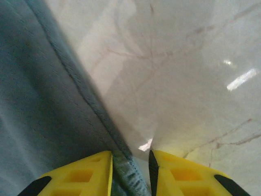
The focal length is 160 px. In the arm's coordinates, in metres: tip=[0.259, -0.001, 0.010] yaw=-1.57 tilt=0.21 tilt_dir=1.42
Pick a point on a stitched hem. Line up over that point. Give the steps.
Stitched hem: at (79, 90)
Spot straight below the gripper: (131, 159)
Gap right in the image ≈ -0.025 m
Gap up in the image ≈ 0.042 m
Image right, in the arm's axes = (cos(yaw), sin(yaw)) = (cos(-1.57), sin(-1.57)) = (0.001, -1.000)
Image up, in the arm's axes = (-sin(yaw), cos(yaw)) = (1.000, 0.001)
Move = gap right × image right + gap up × image up = -0.025 × (0.001, -1.000) + 0.042 × (1.000, 0.001) = (0.042, 0.025) m
Goal = tip + move = (0.259, -0.001) + (0.042, 0.025) = (0.301, 0.024) m
Length of the move = √(0.042² + 0.025²) = 0.049 m
Lined up before moving (within 0.02 m)? 0.049 ≥ 0.02, so no
